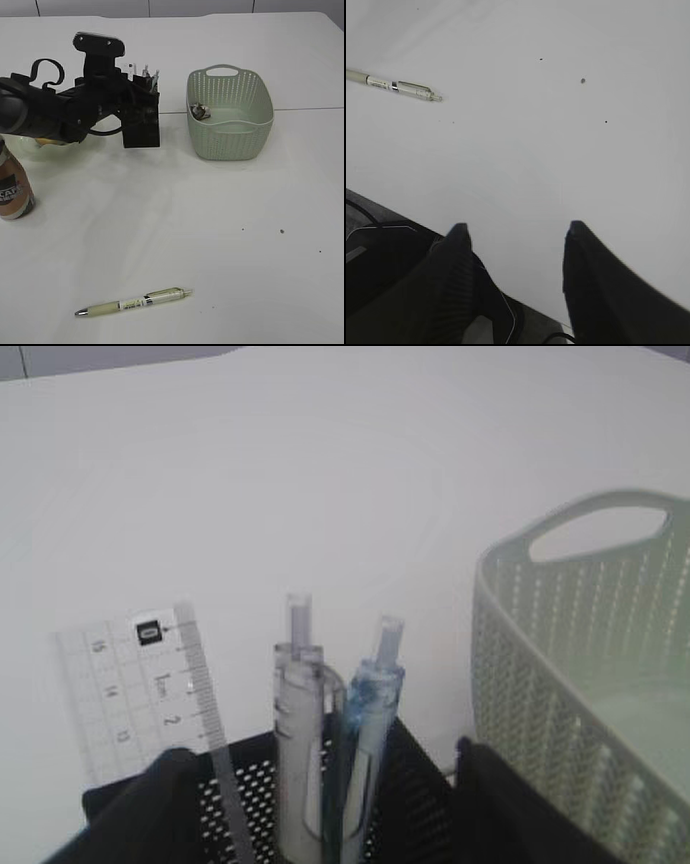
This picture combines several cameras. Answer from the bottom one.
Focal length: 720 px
how far away is the spot at pixel (387,732) from the camera in this shot
No need to be exact. Answer: The distance from the camera to the spot at pixel (387,732) is 16 cm.
Depth of the pen holder @ (414,792) from the viewer? No need to be exact. Answer: The distance between the camera and the pen holder @ (414,792) comes out to 16 cm.
Tell me how much more distant the spot at pixel (27,382) is than the spot at pixel (226,524). No need to be exact. Answer: In this image, the spot at pixel (27,382) is behind the spot at pixel (226,524) by roughly 21 cm.
Judge whether the spot at pixel (381,609) lies more than 20 cm away from the camera. True or false? Answer: true
Which one is closer up, the spot at pixel (326,599) or the spot at pixel (13,416)? Answer: In the depth comparison of the spot at pixel (326,599) and the spot at pixel (13,416), the closer one is the spot at pixel (326,599).
